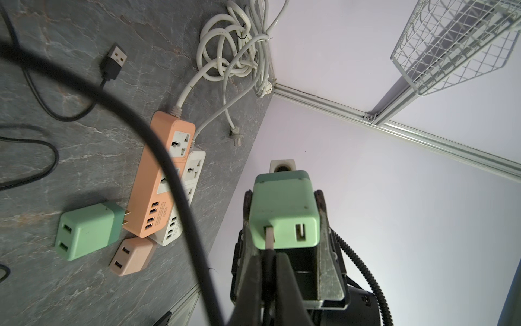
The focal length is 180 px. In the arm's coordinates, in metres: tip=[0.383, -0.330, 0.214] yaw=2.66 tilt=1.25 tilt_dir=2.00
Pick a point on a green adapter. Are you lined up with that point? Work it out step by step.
Green adapter: at (89, 226)
Going straight down, the gripper lands at: (11, 139)
Error right in the image ≈ -0.037 m (as if seen from straight overhead; perspective puts the point's pixel right of the landing spot)
Error up in the image ≈ -0.079 m
Image right, in the arm's axes = (cos(yaw), sin(yaw)) = (cos(2.66), sin(2.66)) = (-0.886, 0.463)
Image up, in the arm's axes = (-sin(yaw), cos(yaw)) = (-0.463, -0.886)
Move = error right × image right + error up × image up = -0.037 × (-0.886, 0.463) + (-0.079) × (-0.463, -0.886) = (0.069, 0.053) m
Goal = tip + move = (0.383, -0.330) + (0.069, 0.053) = (0.452, -0.277) m
Distance to move = √(0.069² + 0.053²) = 0.087 m
Lined up (within 0.02 m)? 0.087 ≥ 0.02, so no
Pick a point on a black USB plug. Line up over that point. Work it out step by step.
Black USB plug: at (114, 59)
Going straight down, the gripper lands at: (11, 139)
Error right in the image ≈ 0.091 m
Error up in the image ≈ 0.000 m
Image right, in the arm's axes = (cos(yaw), sin(yaw)) = (cos(2.66), sin(2.66)) = (-0.886, 0.463)
Image up, in the arm's axes = (-sin(yaw), cos(yaw)) = (-0.463, -0.886)
Move = error right × image right + error up × image up = 0.091 × (-0.886, 0.463) + 0.000 × (-0.463, -0.886) = (-0.081, 0.042) m
Goal = tip + move = (0.383, -0.330) + (-0.081, 0.042) = (0.302, -0.288) m
Distance to move = √((-0.081)² + 0.042²) = 0.091 m
Lined up before the move (within 0.02 m)? 0.091 ≥ 0.02, so no
